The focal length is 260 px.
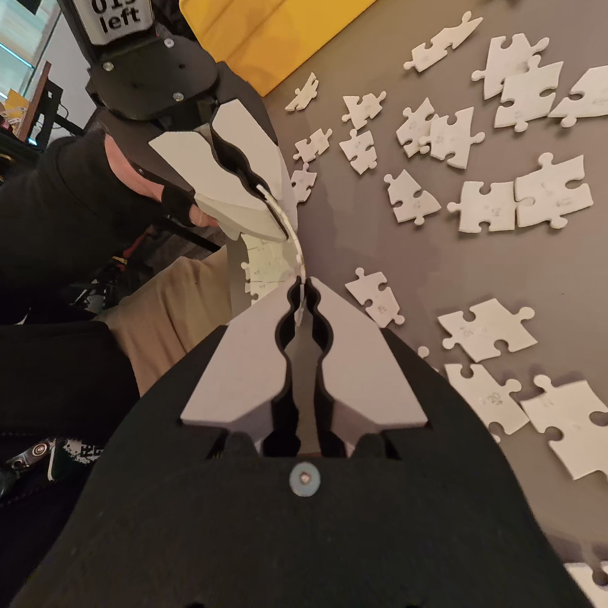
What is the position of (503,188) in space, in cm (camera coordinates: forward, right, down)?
(13.8, 10.8, -6.2)

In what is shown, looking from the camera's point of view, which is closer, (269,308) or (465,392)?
(269,308)

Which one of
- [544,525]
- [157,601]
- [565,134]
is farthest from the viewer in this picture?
[565,134]

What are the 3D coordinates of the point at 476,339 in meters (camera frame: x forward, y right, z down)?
(0.129, 0.087, 0.018)

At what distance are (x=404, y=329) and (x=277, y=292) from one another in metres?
0.08

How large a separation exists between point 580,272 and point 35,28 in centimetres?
552.7

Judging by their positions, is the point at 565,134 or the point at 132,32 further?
the point at 132,32

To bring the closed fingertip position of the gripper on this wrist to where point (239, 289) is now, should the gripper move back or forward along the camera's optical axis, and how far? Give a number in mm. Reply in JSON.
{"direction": "forward", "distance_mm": 90}

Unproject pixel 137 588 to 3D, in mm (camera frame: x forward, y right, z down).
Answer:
(37, -24, 42)

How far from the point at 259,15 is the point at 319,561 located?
1.165 ft

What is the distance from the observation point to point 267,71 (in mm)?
271

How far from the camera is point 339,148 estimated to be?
0.21 m

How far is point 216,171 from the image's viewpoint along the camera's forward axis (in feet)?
0.48

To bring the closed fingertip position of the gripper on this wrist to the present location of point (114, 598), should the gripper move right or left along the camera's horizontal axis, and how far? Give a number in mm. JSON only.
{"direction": "left", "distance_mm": 28}

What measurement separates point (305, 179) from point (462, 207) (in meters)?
0.13

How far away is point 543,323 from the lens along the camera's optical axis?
0.12 m

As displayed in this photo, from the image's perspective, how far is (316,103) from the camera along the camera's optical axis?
24.5 cm

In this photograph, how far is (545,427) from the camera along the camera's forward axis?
0.11 metres

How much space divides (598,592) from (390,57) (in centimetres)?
32.5

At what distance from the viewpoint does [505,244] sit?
13.4 cm

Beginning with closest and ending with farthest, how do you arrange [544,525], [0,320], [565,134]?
[544,525]
[565,134]
[0,320]

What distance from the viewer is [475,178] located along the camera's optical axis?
14.9 cm

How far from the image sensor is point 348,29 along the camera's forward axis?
0.797 feet

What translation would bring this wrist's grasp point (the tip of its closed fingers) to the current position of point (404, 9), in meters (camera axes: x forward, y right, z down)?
(0.058, 0.082, -0.228)

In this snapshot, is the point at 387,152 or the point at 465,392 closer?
the point at 465,392

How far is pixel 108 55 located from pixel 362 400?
0.766ft

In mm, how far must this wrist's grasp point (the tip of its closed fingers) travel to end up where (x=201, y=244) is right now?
741
